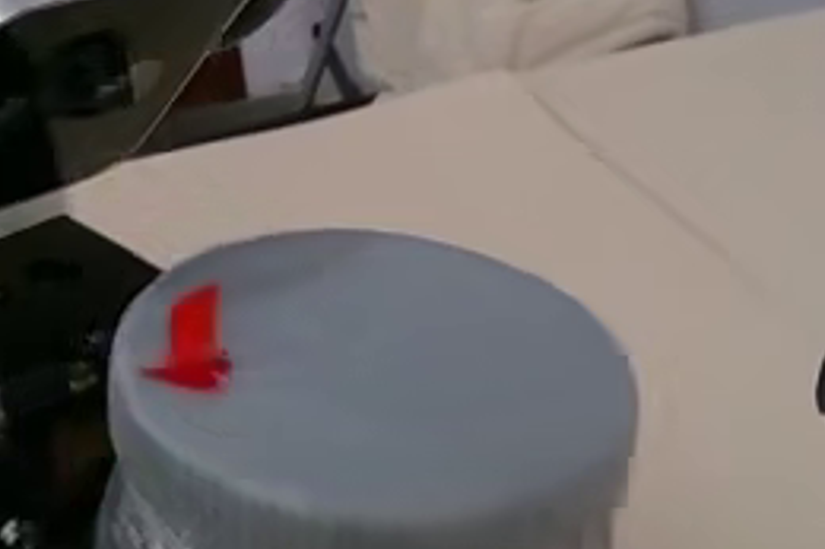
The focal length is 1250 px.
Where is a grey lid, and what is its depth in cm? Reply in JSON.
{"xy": [420, 398], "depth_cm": 10.1}
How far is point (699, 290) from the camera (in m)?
0.446
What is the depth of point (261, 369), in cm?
10.5
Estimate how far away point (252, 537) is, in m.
0.095
